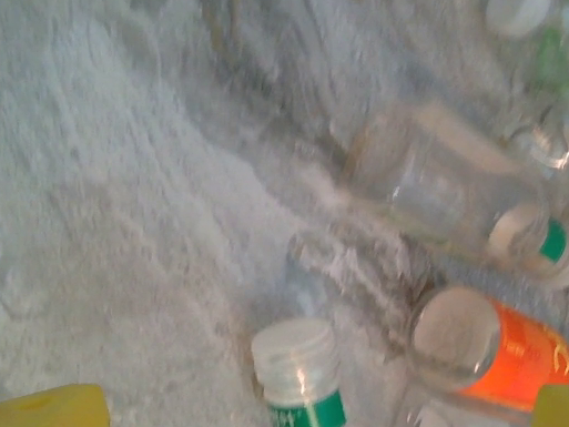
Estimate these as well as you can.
With the gripper at the image centre, which of its sides is more likely to bump the white cap at [520, 3], left or right?

right

For someone standing behind the camera and looking the same way, is the orange-label bottle at [532, 358] to their right or left?

right

